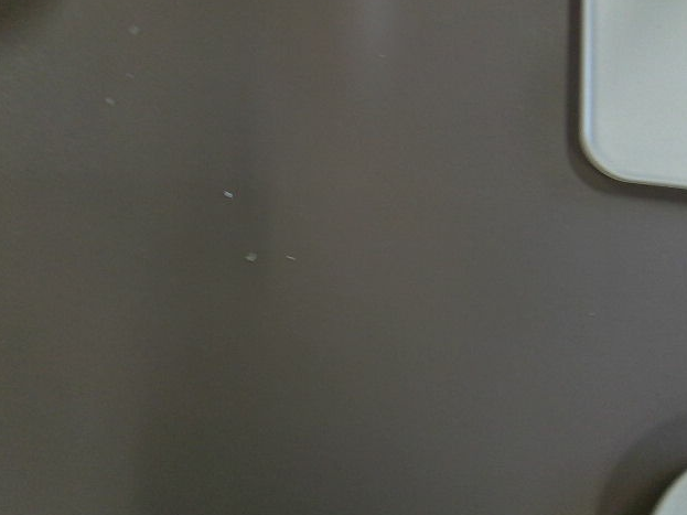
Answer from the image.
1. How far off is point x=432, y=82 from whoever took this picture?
364 millimetres
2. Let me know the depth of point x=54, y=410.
332 millimetres
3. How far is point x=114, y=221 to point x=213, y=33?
146 millimetres
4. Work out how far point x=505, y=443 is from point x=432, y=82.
254 millimetres
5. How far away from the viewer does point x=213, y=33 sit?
358 millimetres
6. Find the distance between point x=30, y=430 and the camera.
331 millimetres
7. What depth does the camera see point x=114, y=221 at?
341 millimetres
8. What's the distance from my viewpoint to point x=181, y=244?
341 millimetres
